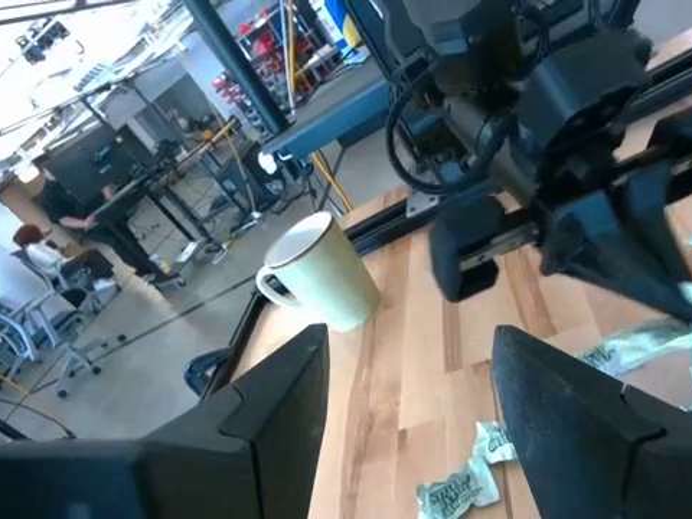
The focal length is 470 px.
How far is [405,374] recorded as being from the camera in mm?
428

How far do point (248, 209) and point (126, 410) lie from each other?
2017 millimetres

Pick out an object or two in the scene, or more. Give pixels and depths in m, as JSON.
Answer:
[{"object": "glossy mug", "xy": [325, 271], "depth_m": 0.506}]

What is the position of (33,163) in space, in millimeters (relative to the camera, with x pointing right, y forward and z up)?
(-2634, 4066, 811)

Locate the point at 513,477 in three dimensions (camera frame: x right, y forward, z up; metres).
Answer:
(0.107, 0.290, -0.140)

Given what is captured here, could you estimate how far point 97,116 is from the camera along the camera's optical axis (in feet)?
13.26

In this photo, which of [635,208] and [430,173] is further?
[430,173]

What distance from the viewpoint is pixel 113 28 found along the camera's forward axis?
153.20 inches

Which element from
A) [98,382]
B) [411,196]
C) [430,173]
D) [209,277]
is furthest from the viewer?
[209,277]

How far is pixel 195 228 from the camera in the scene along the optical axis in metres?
4.30

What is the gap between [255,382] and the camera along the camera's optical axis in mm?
76

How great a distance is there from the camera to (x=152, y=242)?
4.33 meters

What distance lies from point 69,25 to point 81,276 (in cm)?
202.9

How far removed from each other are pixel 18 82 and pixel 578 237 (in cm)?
477.7

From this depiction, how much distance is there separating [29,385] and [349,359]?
13.927ft

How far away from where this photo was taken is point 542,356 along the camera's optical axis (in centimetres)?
8.5

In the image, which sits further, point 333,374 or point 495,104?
point 333,374

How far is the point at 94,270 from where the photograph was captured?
13.526 feet
